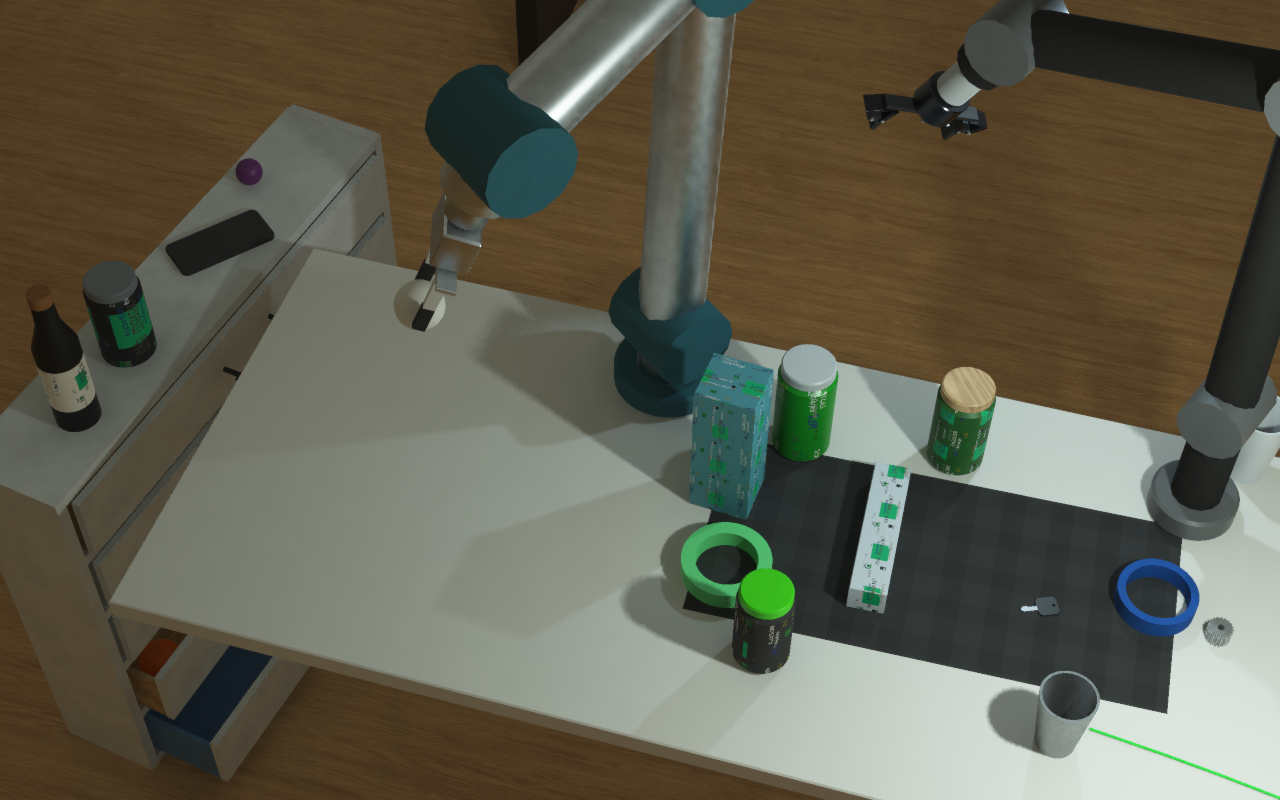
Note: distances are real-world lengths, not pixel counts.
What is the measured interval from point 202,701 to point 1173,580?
1518 millimetres

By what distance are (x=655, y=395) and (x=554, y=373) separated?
0.152 meters

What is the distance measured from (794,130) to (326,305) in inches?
62.44

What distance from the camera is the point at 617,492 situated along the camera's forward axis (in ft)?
7.650

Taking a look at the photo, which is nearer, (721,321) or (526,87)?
(526,87)

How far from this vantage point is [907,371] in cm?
343.7

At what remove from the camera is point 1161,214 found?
12.193 ft

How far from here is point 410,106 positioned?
12.840 feet

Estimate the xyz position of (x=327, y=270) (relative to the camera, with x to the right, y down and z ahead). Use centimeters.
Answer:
(-43.0, -17.8, 258.2)

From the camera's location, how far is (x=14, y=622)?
306.1 cm

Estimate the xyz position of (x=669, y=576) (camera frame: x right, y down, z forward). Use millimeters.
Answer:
(35, 211, 2248)

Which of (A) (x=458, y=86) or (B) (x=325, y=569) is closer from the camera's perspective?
(A) (x=458, y=86)

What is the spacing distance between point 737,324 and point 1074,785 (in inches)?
62.14

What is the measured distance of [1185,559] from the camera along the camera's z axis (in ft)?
7.451

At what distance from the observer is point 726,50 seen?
6.684ft

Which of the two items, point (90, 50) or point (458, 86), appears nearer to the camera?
point (458, 86)

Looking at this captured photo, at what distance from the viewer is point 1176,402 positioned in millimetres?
3393
